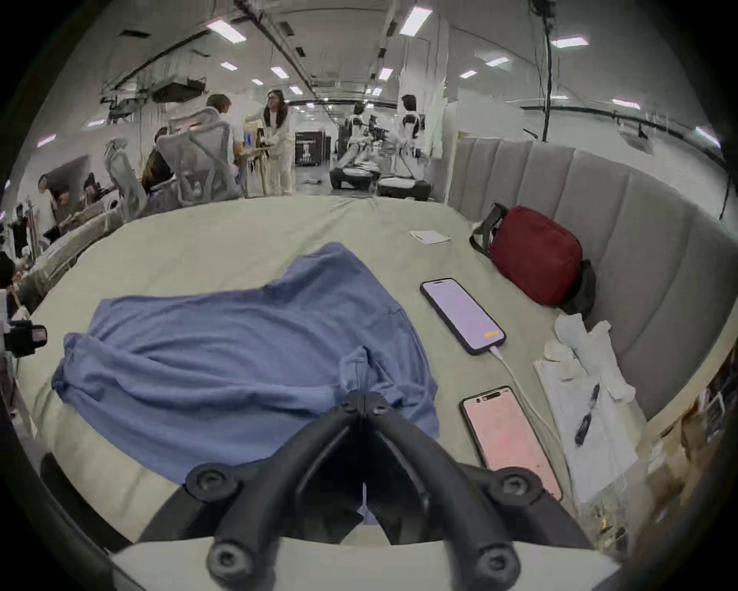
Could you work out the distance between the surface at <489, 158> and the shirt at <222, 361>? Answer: Roughly 90.0 cm in a straight line.
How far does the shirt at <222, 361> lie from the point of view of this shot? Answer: 21.9 cm or so.
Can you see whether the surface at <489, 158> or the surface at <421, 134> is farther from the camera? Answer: The farther one is the surface at <421, 134>.
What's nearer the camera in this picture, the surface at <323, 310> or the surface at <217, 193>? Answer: The nearer one is the surface at <323, 310>.
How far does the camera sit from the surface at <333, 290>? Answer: Somewhere near 34.0 cm.
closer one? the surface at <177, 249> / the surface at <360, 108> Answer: Should be the surface at <177, 249>.
